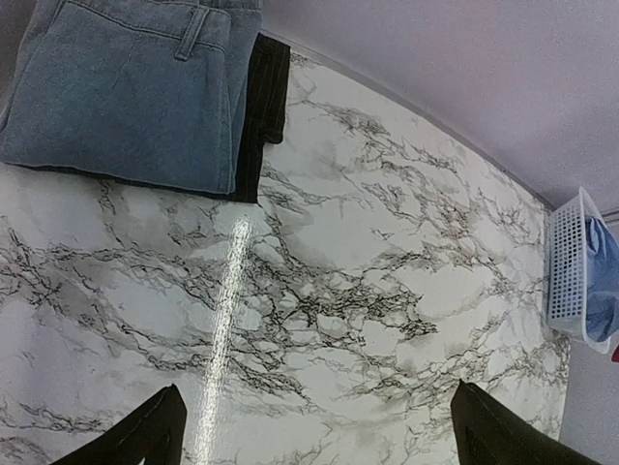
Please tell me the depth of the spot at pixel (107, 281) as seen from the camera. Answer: I'd estimate 25cm.
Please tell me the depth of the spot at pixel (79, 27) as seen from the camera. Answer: I'd estimate 20cm.
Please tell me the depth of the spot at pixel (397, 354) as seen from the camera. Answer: I'd estimate 37cm.
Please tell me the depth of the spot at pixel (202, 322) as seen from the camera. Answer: I'd estimate 28cm.
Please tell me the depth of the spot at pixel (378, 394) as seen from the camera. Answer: I'd estimate 35cm.
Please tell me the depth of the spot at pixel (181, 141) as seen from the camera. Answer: I'd estimate 25cm.
